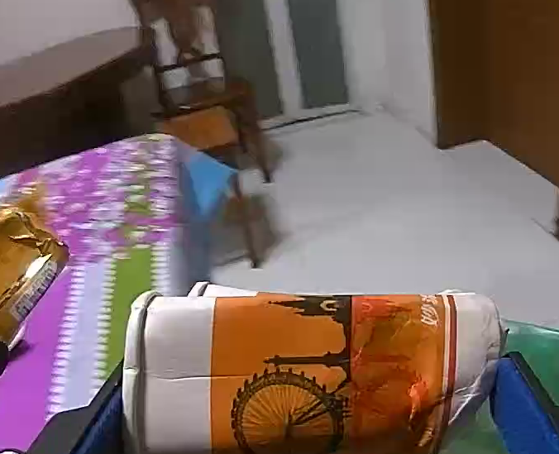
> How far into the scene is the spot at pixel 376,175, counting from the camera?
Around 2129 mm.
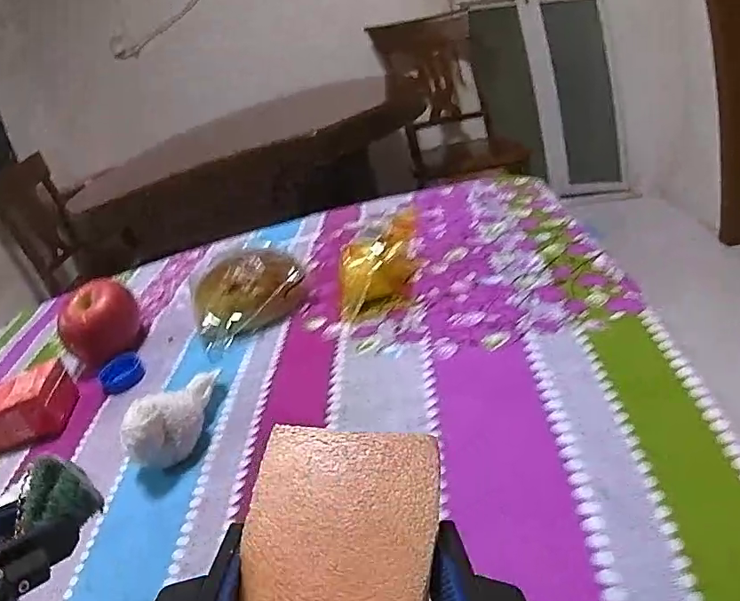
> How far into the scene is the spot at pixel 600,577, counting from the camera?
Around 179 mm.
